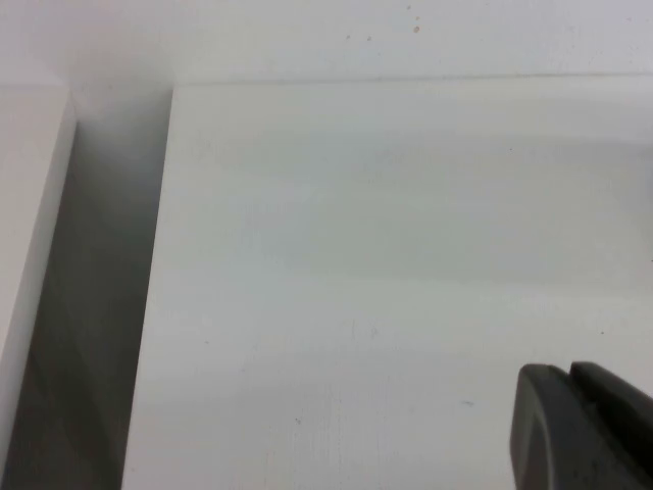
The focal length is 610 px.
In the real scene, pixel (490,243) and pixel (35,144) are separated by 36.1 cm, point to point.
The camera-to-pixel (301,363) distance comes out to 32.4 cm.
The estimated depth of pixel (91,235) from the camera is 68.0 cm.
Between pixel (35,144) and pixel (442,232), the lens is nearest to pixel (442,232).
